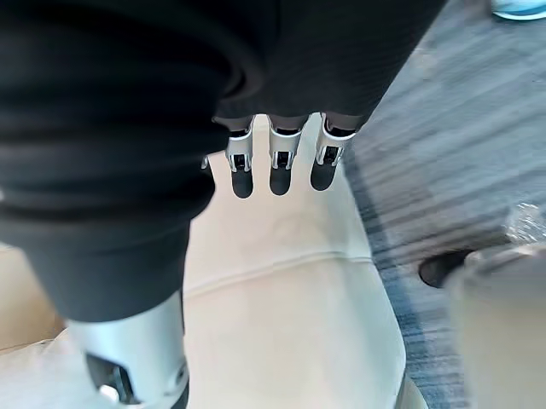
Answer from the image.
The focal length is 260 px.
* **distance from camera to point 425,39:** 57.9cm
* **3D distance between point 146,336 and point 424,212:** 60.7cm
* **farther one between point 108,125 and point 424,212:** Point 424,212
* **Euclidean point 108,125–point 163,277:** 3.5cm
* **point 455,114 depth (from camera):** 53.4cm
